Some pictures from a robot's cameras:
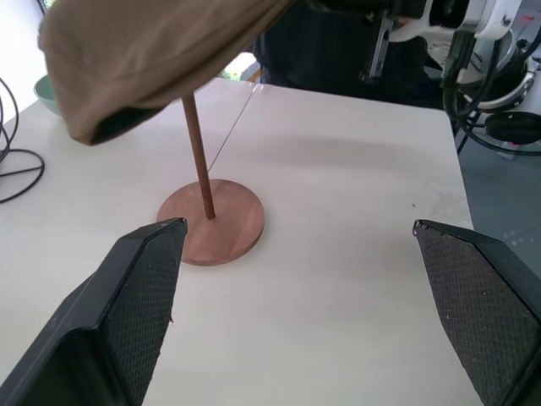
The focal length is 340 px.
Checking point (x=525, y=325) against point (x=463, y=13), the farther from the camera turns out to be point (x=463, y=13).
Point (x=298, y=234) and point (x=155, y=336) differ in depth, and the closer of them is point (x=155, y=336).
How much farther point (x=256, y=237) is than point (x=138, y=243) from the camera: thirteen inches.
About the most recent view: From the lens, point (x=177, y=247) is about four inches away.
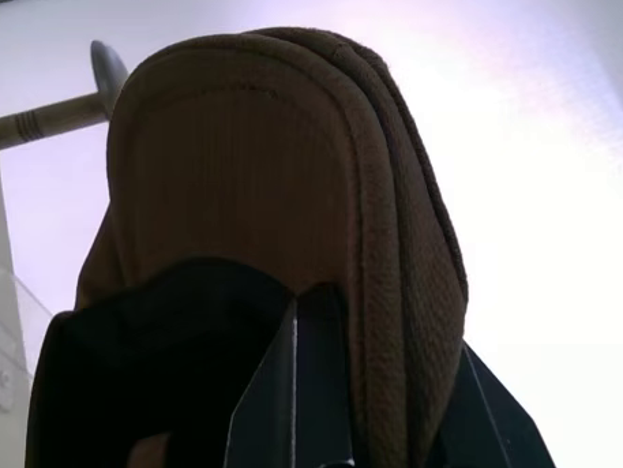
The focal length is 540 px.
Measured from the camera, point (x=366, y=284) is three inches away.
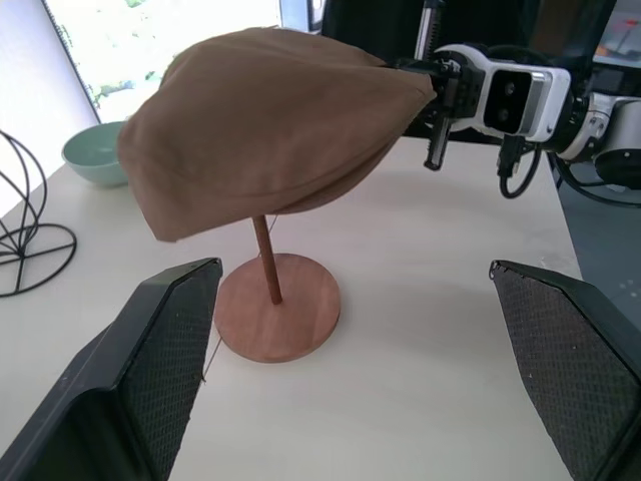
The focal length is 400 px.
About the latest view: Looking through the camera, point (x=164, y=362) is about three inches away.
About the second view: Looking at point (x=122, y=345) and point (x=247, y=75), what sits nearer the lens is point (x=247, y=75).
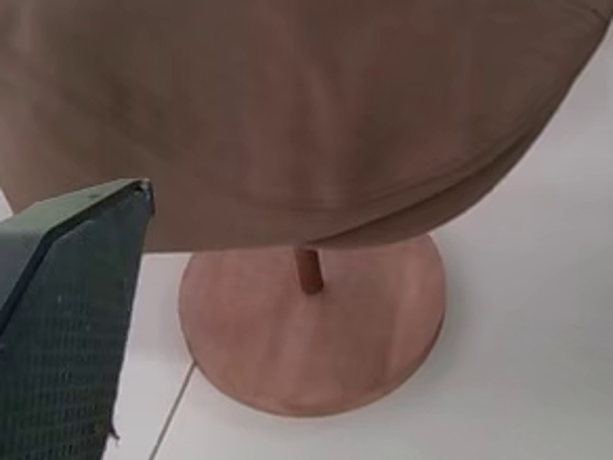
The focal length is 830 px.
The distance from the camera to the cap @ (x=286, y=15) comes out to nine inches.
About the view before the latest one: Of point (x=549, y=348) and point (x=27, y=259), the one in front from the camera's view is point (x=549, y=348).
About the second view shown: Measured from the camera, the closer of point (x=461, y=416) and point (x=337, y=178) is point (x=461, y=416).
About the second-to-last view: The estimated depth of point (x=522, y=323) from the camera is three inches.
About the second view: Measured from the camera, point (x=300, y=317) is three inches away.
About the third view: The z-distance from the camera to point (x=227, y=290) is seventeen inches.
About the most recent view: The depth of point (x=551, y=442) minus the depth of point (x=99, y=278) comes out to eleven inches.
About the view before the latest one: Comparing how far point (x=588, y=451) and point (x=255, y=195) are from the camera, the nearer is point (x=588, y=451).
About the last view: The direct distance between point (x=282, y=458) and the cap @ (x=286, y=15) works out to nine inches.
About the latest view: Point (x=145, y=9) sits ten inches from the camera.
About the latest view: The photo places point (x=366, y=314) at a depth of seventeen inches.
